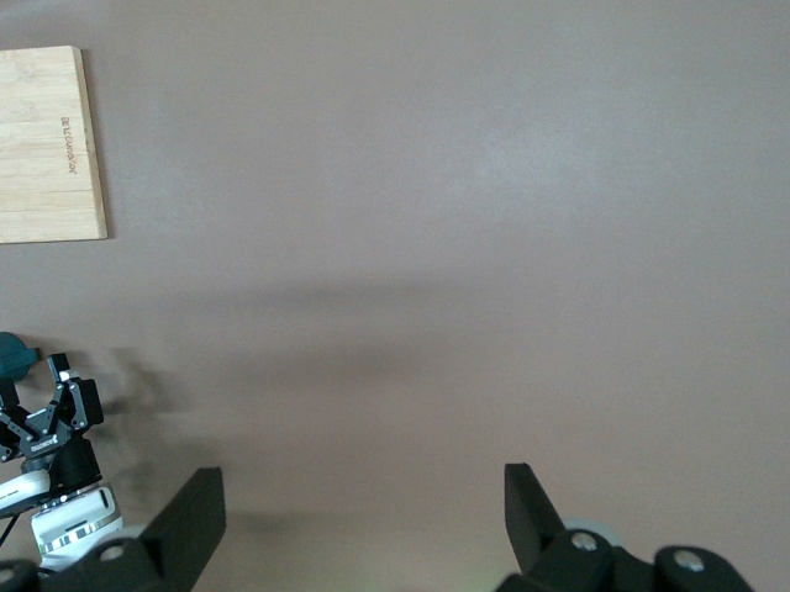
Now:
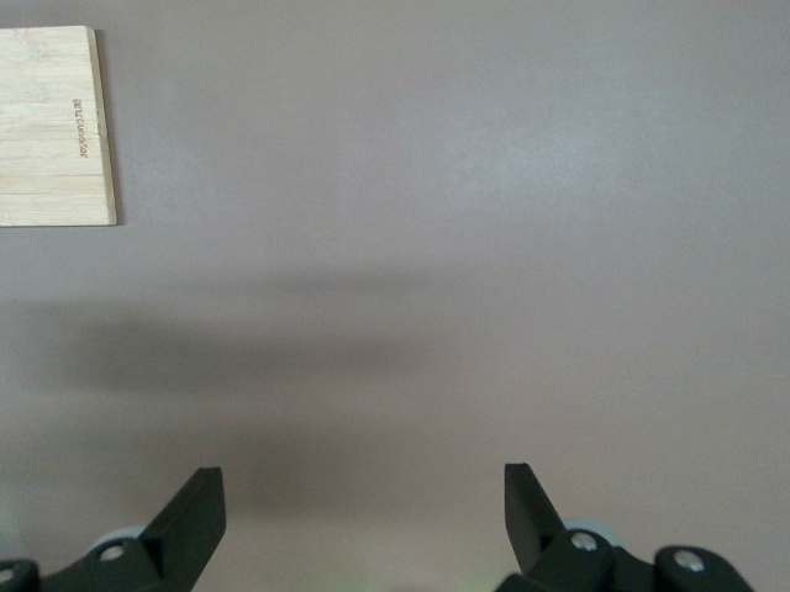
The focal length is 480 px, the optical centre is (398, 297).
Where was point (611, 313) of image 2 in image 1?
[596, 310]
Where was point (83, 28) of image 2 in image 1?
[69, 49]
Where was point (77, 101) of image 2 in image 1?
[65, 119]
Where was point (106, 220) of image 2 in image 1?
[97, 234]
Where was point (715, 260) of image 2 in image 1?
[696, 254]
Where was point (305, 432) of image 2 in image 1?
[298, 437]
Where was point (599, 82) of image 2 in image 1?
[573, 82]
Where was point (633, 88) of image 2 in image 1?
[607, 87]
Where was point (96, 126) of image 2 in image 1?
[84, 142]
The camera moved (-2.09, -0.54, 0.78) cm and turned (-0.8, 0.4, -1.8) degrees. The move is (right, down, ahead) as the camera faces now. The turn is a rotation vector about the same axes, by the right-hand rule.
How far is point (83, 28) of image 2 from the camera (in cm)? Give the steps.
In image 1: (69, 49)
Lens distortion: small
With the camera's turn undone = (69, 49) rotated by (0.8, -0.4, 1.8) degrees = (70, 29)
Disparity in x = 70 - 83 = -13 px
Pixels from centre = 70 - 398 = -328 px
Depth = (focal length * move right - pixels from centre * move ahead) / disparity = (480 * (-2.09) - (-328) * 0.78) / (-13) = (-1003.2 - (-255.84)) / (-13) = -747.36 / (-13) = 57.5 cm
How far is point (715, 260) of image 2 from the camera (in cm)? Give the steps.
In image 1: (696, 254)
Lens distortion: small
With the camera's turn undone = (696, 254) rotated by (0.8, -0.4, 1.8) degrees = (693, 257)
Disparity in x = 693 - 715 = -22 px
Pixels from centre = 693 - 398 = 295 px
Depth = (focal length * move right - pixels from centre * move ahead) / disparity = (480 * (-2.09) - 295 * 0.78) / (-22) = (-1003.2 - 230.1) / (-22) = -1233.3 / (-22) = 56.1 cm
